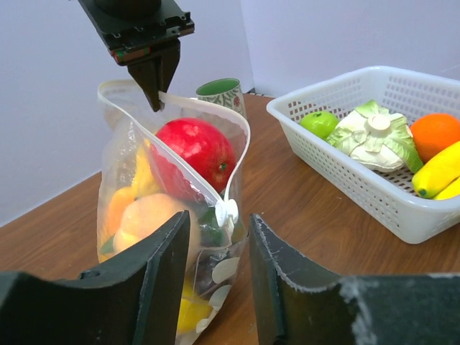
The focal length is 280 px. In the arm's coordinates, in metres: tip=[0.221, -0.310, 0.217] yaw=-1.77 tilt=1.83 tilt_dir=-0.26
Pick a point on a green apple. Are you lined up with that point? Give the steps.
Green apple: pixel (320, 122)
Where the gripper would land, going straight down: below the picture
Offset right in the picture ≈ 0.135 m
Offset up in the picture ≈ 0.333 m
Picture right, in the arm's axes = (cos(yaw), sin(yaw)) = (cos(-1.77), sin(-1.77)) = (-0.198, -0.980)
Picture up, in the arm's axes = (-sin(yaw), cos(yaw)) = (0.980, -0.198)
Move = offset right × picture right + offset up × picture up = 0.135 × (-0.198, -0.980) + 0.333 × (0.980, -0.198) = (0.300, -0.198) m
New position = tip + move = (0.221, -0.310) + (0.300, -0.198) = (0.521, -0.508) m
Distance to move = √(0.300² + (-0.198)²) = 0.359 m
Lined up (within 0.02 m)? 0.359 ≥ 0.02, so no
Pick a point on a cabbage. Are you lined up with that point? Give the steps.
Cabbage: pixel (372, 136)
Where the gripper would land, going straight down: below the picture
Offset right in the picture ≈ 0.192 m
Offset up in the picture ≈ 0.261 m
Picture right, in the arm's axes = (cos(yaw), sin(yaw)) = (cos(-1.77), sin(-1.77)) = (-0.198, -0.980)
Picture up, in the arm's axes = (-sin(yaw), cos(yaw)) = (0.980, -0.198)
Move = offset right × picture right + offset up × picture up = 0.192 × (-0.198, -0.980) + 0.261 × (0.980, -0.198) = (0.218, -0.240) m
New position = tip + move = (0.221, -0.310) + (0.218, -0.240) = (0.439, -0.550) m
Distance to move = √(0.218² + (-0.240)²) = 0.324 m
Lined up (within 0.02 m)? 0.324 ≥ 0.02, so no
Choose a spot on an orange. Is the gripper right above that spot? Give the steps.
Orange: pixel (435, 131)
Where the gripper would land, going straight down: below the picture
Offset right in the picture ≈ 0.278 m
Offset up in the picture ≈ 0.254 m
Picture right, in the arm's axes = (cos(yaw), sin(yaw)) = (cos(-1.77), sin(-1.77)) = (-0.198, -0.980)
Picture up, in the arm's axes = (-sin(yaw), cos(yaw)) = (0.980, -0.198)
Move = offset right × picture right + offset up × picture up = 0.278 × (-0.198, -0.980) + 0.254 × (0.980, -0.198) = (0.194, -0.323) m
New position = tip + move = (0.221, -0.310) + (0.194, -0.323) = (0.415, -0.633) m
Distance to move = √(0.194² + (-0.323)²) = 0.377 m
Lined up (within 0.02 m)? 0.377 ≥ 0.02, so no
